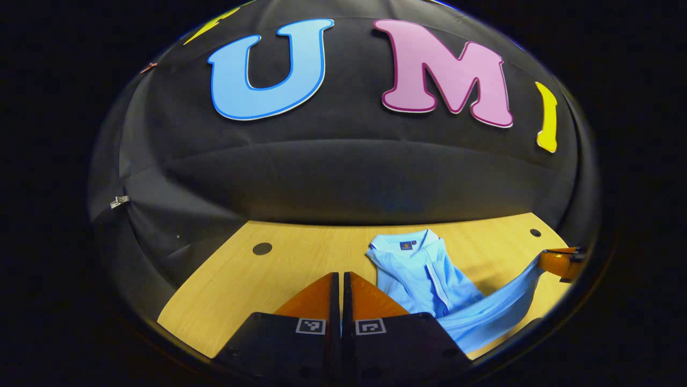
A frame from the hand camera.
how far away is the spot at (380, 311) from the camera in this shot The camera is 7.6 cm from the spot at (380, 311).
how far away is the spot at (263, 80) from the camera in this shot The camera is 22.7 cm from the spot at (263, 80).
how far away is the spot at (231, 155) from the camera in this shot The camera is 33.1 cm from the spot at (231, 155).
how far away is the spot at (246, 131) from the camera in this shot The camera is 29.6 cm from the spot at (246, 131).
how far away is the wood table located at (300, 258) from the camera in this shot The camera is 36.3 cm from the wood table located at (300, 258).
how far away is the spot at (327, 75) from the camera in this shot The camera is 23.2 cm from the spot at (327, 75).
